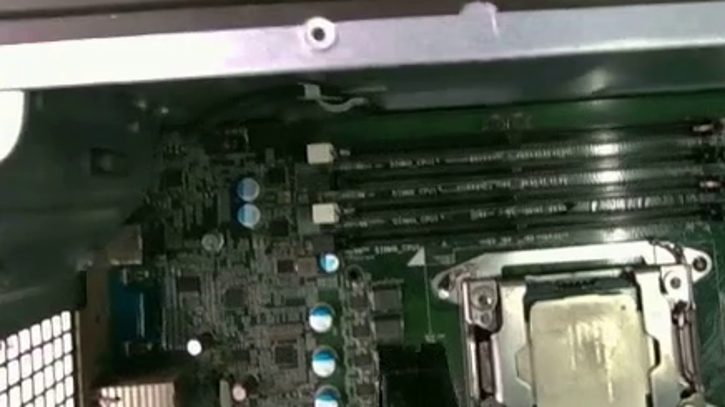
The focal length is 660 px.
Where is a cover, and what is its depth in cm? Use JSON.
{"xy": [579, 263], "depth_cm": 23.7}
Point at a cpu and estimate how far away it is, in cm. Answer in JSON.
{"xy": [587, 351], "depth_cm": 22.8}
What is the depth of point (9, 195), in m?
0.116
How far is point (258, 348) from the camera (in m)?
0.232
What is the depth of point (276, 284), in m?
0.235
